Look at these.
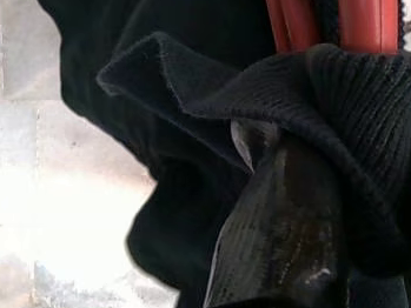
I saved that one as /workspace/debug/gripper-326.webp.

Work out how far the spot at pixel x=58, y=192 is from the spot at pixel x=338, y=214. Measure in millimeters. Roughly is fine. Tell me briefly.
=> approx 719 millimetres
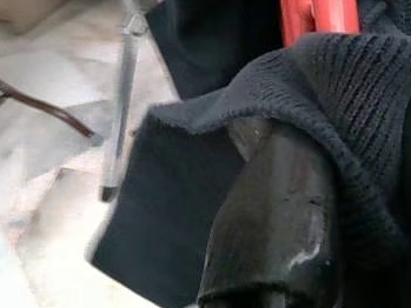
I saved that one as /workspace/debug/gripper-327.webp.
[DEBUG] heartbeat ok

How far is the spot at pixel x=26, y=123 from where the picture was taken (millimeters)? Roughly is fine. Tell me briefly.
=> Around 1173 millimetres.
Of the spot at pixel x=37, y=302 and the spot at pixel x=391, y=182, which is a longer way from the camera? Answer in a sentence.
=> My answer is the spot at pixel x=37, y=302.
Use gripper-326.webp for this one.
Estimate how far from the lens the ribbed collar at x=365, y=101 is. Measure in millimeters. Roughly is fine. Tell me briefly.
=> Maybe 65 millimetres.
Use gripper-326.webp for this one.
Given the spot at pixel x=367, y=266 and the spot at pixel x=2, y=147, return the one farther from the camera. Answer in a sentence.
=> It's the spot at pixel x=2, y=147.
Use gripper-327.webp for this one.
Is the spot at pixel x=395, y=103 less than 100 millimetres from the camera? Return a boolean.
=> true
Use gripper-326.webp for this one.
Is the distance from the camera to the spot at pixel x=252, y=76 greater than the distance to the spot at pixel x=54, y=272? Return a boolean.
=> false
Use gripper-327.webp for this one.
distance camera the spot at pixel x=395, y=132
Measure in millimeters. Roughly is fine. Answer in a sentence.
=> It's 63 millimetres away.
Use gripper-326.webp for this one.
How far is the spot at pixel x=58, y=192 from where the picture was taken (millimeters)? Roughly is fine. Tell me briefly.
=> 739 millimetres from the camera.
